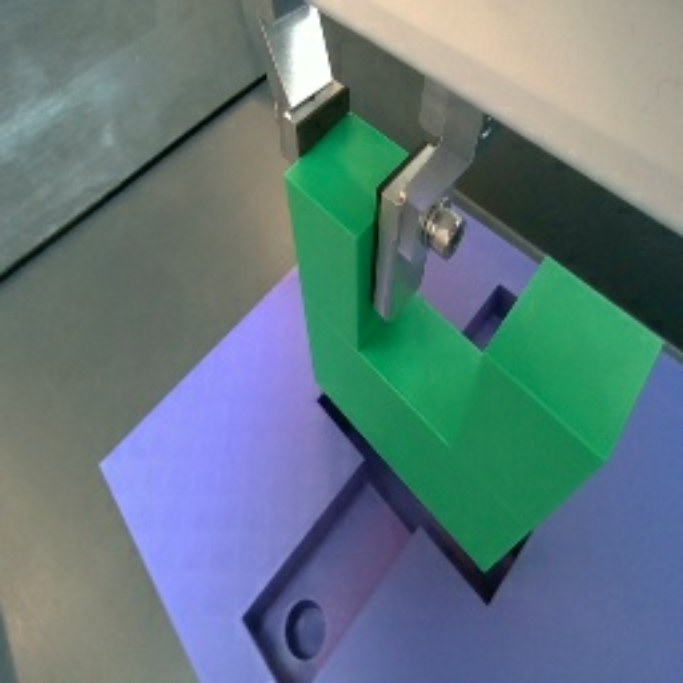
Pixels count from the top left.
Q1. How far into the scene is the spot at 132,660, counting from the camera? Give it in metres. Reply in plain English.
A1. It's about 0.222 meters away.

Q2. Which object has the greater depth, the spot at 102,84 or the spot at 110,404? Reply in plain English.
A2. The farther one is the spot at 102,84.

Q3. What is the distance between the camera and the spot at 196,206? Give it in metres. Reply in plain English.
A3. It's 0.378 meters away.

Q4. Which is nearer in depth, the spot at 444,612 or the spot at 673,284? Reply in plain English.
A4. The spot at 444,612, I think.

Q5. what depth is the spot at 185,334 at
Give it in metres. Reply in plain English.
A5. The spot at 185,334 sits about 0.315 meters away.

